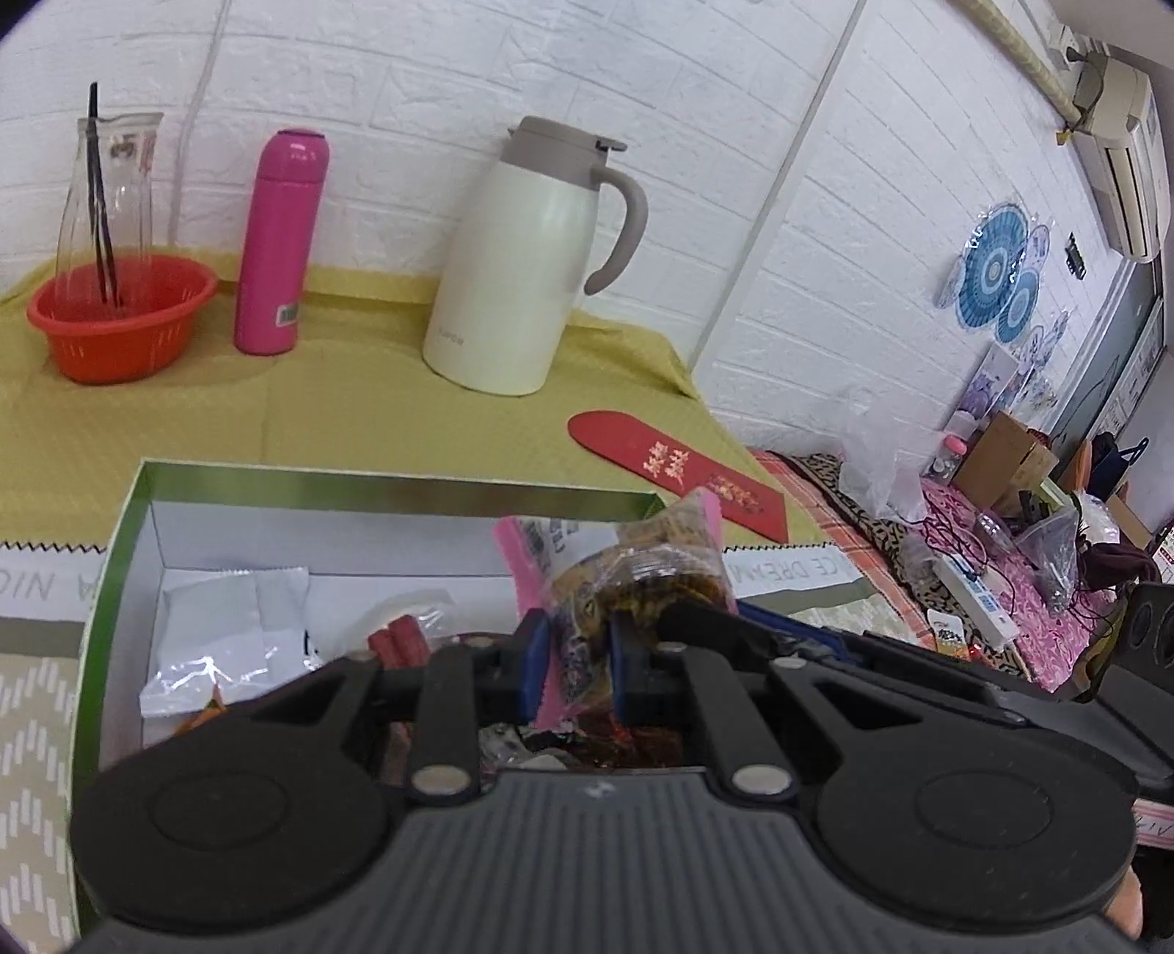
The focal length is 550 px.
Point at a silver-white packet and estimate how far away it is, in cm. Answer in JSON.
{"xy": [227, 631], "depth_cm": 16.3}
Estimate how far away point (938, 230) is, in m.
0.756
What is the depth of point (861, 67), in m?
0.511
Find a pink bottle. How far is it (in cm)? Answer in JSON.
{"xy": [282, 235], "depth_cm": 35.2}
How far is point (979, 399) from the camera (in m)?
1.169
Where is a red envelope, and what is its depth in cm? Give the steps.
Position in the image: (682, 469)
Opposite edges: (574, 415), (787, 523)
Span in pixels = sqrt((787 - 574)^2 + (523 - 415)^2) = 239 px
Real span: about 22.7 cm
Depth = focal length * real span / span in pixels = 550 * 22.7 / 239 = 52.2 cm
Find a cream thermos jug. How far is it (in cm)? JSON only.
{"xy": [529, 256], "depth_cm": 43.5}
